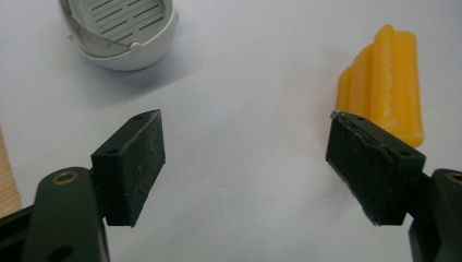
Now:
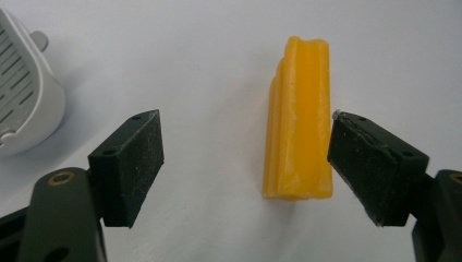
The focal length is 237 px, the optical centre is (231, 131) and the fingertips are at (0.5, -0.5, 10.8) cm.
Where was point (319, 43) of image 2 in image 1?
[408, 34]
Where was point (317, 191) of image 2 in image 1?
[411, 136]
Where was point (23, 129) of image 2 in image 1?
[147, 44]
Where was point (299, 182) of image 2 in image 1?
[396, 125]
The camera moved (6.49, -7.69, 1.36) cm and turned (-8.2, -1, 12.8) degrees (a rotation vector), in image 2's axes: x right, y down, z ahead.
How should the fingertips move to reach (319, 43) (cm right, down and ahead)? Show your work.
Match in image 1: (408, 34)
Lens distortion: small
Without the rotation = (408, 34) rotated by (8.2, 1, -12.8) degrees = (398, -52)
Shift in y = -52 - 43 = -95 px
Pixels from centre = -52 - 131 = -183 px
Depth = (focal length * move down - pixels from centre * move ahead) / shift = (237 * (-7.69) - (-183) * 1.36) / (-95) = (-1822.53 - (-248.88)) / (-95) = -1573.65 / (-95) = 16.6 cm
Right of the camera = (x - centre x) * depth / focal length = (319 - 231) * 16.6 / 237 = 6.2 cm
Down from the camera = (y - centre y) * depth / focal length = (43 - 131) * 16.6 / 237 = -6.2 cm
Offset = (right, down, depth) - fingertips = (6.2, -6.2, 16.6) - (0.5, -0.5, 10.8) = (5.7, -5.7, 5.8) cm
Between the fingers? no
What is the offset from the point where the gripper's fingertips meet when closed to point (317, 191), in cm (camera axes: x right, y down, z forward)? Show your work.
Match in image 1: (411, 136)
Lens distortion: small
Without the rotation = (411, 136) rotated by (8.2, 1, -12.8) degrees = (414, 60)
Shift in y = 60 - 191 = -131 px
Pixels from centre = 60 - 131 = -71 px
Depth = (focal length * move down - pixels from centre * move ahead) / shift = (237 * (-7.69) - (-71) * 1.36) / (-131) = (-1822.53 - (-96.56)) / (-131) = -1725.97 / (-131) = 13.2 cm
Right of the camera = (x - centre x) * depth / focal length = (317 - 231) * 13.2 / 237 = 4.8 cm
Down from the camera = (y - centre y) * depth / focal length = (191 - 131) * 13.2 / 237 = 3.3 cm
Offset = (right, down, depth) - fingertips = (4.8, 3.3, 13.2) - (0.5, -0.5, 10.8) = (4.3, 3.8, 2.4) cm
Between the fingers? no
